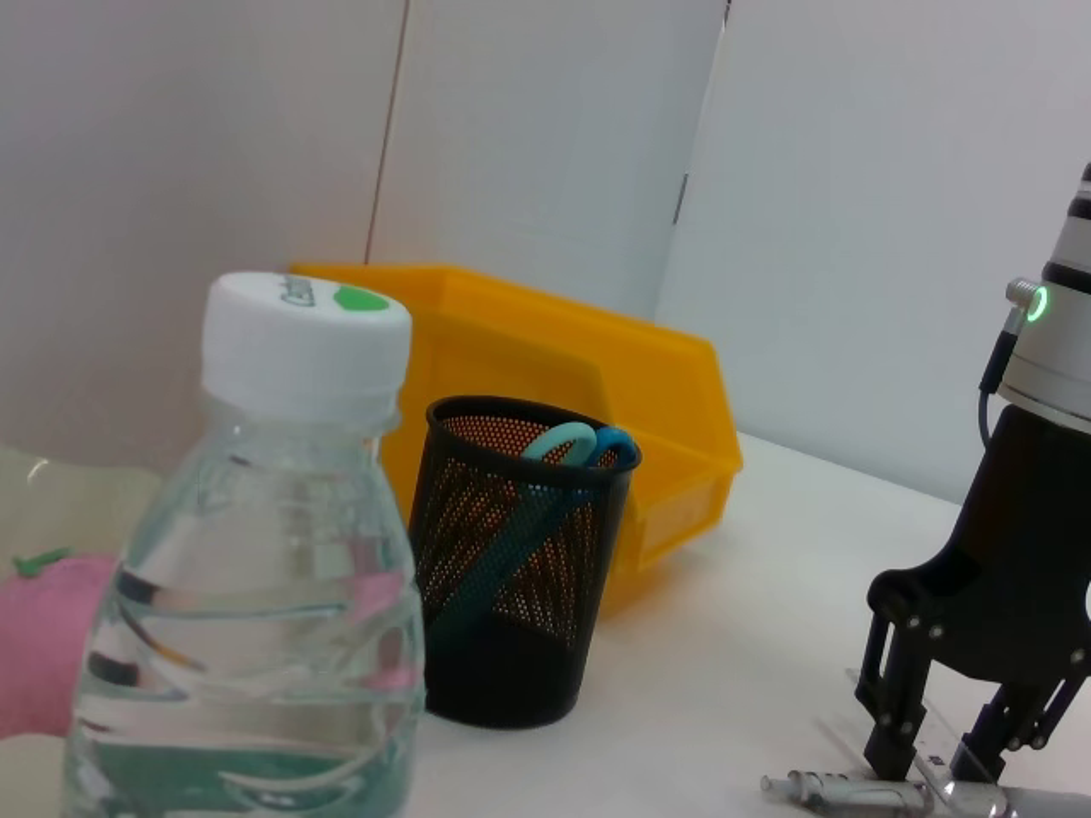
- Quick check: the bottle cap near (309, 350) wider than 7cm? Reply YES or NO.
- NO
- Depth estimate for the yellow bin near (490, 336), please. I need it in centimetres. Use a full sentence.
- Seen from the camera, the yellow bin near (490, 336) lies at a depth of 47.7cm.
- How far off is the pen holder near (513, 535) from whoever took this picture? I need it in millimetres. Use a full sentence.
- The pen holder near (513, 535) appears at a camera distance of 364mm.
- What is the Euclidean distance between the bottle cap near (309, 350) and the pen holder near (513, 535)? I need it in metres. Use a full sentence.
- The Euclidean distance from the bottle cap near (309, 350) to the pen holder near (513, 535) measures 0.219m.
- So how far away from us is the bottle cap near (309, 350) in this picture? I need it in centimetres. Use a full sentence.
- The depth of the bottle cap near (309, 350) is 15.3cm.
